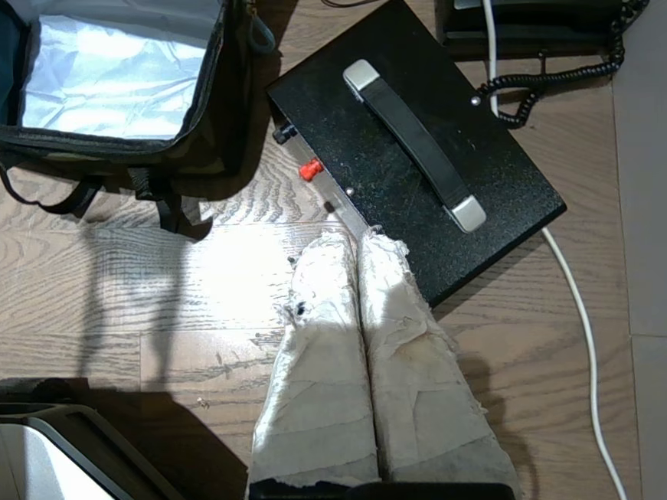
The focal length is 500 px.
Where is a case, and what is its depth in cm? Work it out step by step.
Position in the image: (416, 153)
Edges: (323, 47), (494, 261)
Size in pixels = √((494 - 323)² + (261 - 47)²) = 274 px
Physical size ≈ 26.5 cm
Distance = focal length × physical size / size in pixels = 500 × 26.5 / 274 = 48.4 cm
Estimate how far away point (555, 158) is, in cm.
60.0
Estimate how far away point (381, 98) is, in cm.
46.8
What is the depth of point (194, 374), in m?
0.61
